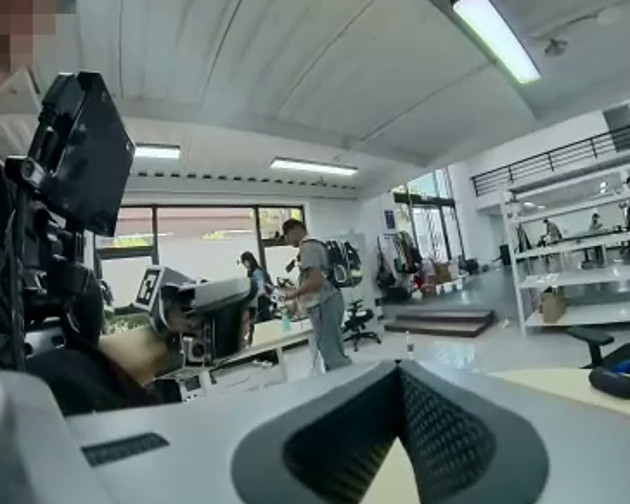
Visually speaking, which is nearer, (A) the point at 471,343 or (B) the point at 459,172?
(A) the point at 471,343

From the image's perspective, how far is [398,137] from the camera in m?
3.194

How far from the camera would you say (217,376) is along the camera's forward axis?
3.579m

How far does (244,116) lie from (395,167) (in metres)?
2.858

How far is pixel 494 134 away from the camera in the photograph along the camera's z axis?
9.118ft

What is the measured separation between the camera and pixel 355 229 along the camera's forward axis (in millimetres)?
5465

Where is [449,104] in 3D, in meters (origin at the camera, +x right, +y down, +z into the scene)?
(1.411, -1.664, 2.387)

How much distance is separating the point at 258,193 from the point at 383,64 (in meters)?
3.078

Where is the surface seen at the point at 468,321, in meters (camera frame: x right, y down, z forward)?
(2.134, 1.054, 3.288)

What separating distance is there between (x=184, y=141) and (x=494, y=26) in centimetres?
315.1

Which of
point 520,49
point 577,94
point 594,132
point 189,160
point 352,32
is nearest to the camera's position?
point 520,49

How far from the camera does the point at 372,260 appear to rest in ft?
17.866

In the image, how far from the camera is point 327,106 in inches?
98.38

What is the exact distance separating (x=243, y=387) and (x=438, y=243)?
4.970 meters

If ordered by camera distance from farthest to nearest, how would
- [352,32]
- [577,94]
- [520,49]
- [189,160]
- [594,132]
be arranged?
[594,132], [189,160], [577,94], [352,32], [520,49]

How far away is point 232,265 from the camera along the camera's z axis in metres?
4.574

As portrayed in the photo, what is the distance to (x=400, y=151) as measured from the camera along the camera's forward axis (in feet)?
11.651

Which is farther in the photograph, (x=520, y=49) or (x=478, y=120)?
(x=478, y=120)

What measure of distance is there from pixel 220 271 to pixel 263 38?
3.571m

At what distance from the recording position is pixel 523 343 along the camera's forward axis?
7.259 feet

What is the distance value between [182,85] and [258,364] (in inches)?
138.28

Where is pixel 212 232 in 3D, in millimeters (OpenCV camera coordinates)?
(-1710, -295, 4459)

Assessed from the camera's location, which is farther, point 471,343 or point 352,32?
point 471,343
